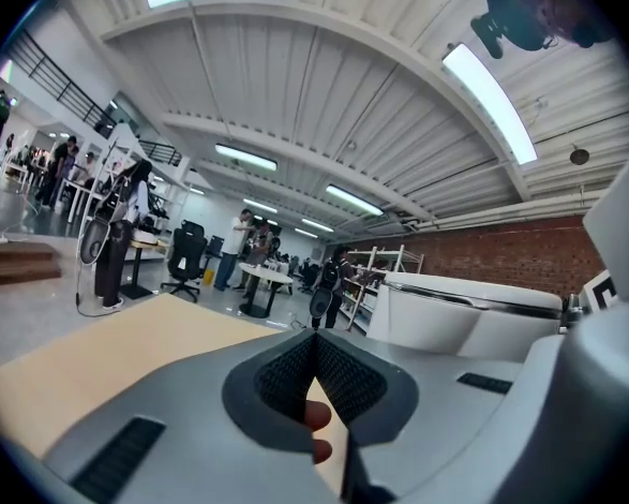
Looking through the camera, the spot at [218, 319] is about 0.70m away.
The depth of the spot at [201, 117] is 1.90m.
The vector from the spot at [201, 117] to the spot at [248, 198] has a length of 2.93m.
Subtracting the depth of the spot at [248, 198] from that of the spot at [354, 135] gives -2.93m.
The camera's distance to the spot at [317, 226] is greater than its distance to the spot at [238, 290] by 2.05m.
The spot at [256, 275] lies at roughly 2.36m from the camera.
